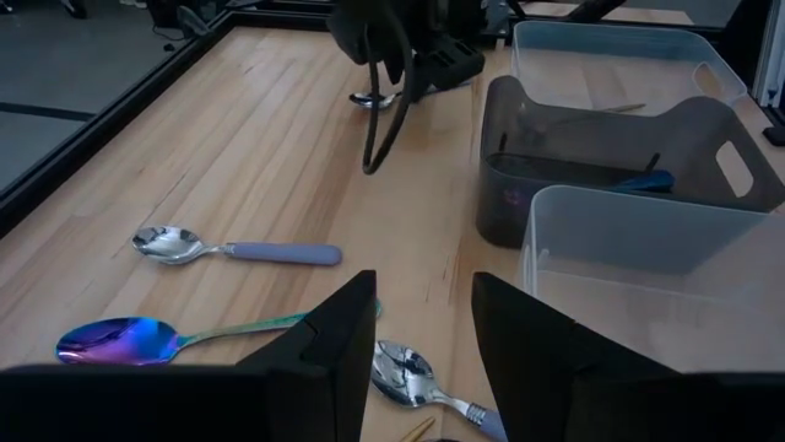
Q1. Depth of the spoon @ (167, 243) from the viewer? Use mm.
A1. 313 mm

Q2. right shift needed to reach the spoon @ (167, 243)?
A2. nope

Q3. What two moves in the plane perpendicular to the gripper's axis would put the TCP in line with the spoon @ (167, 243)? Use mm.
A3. left by 192 mm / down by 66 mm

